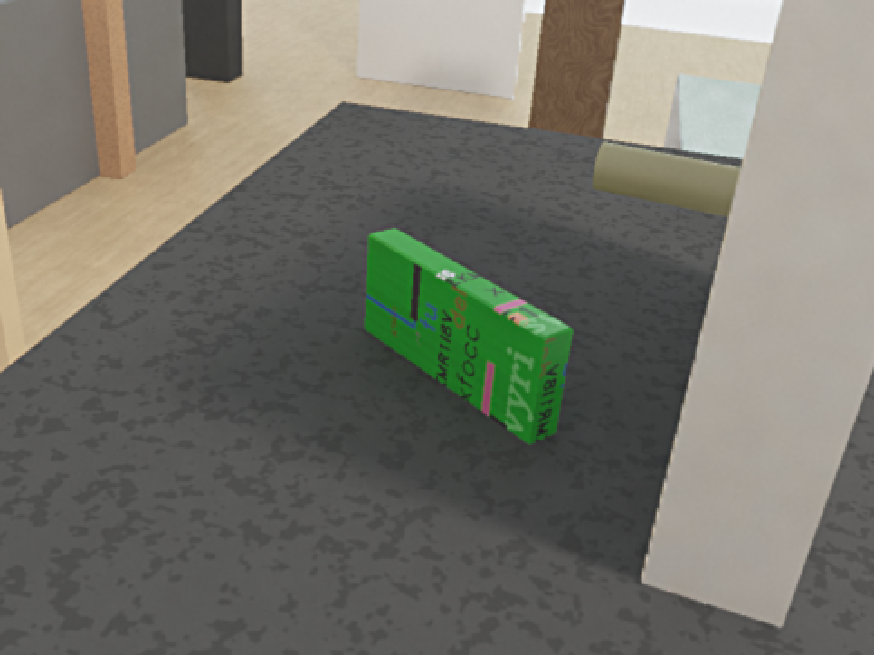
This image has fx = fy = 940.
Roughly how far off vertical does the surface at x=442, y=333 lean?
0°
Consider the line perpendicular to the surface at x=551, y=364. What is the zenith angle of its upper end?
89°
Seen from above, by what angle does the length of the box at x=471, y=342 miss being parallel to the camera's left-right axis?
51°
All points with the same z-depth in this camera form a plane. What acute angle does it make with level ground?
62°
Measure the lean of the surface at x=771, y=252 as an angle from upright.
0°
